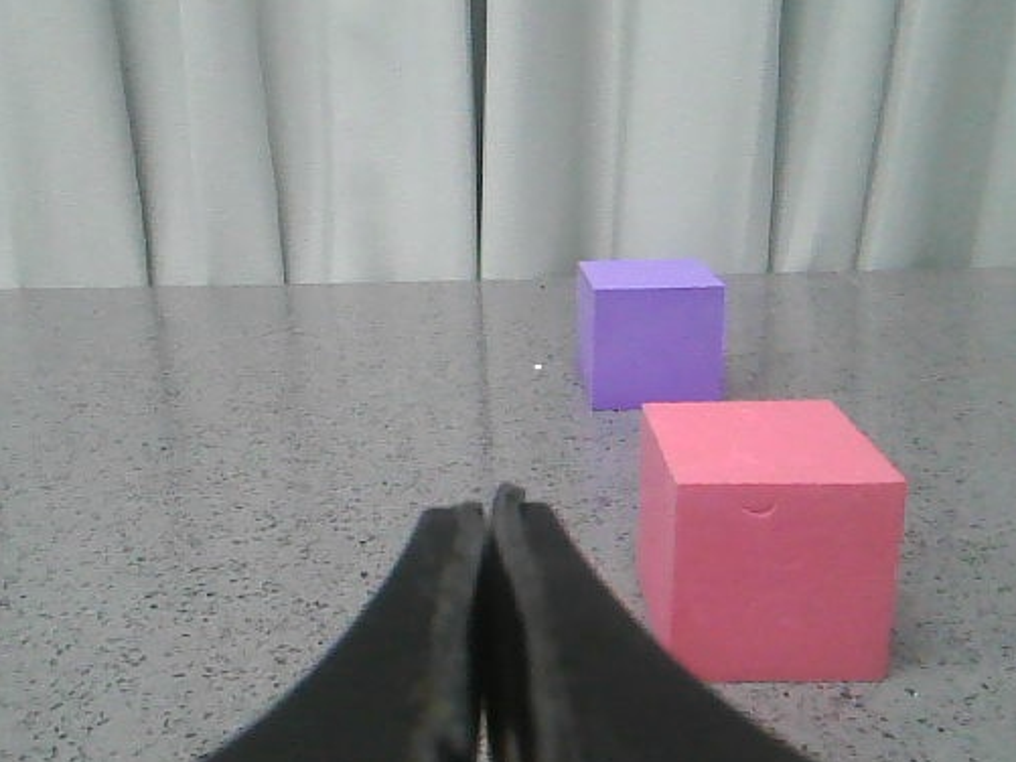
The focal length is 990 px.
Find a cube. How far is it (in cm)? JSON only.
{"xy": [773, 507], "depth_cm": 25.9}
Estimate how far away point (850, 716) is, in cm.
26.0
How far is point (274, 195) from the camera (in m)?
0.72
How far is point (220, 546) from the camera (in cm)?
35.5
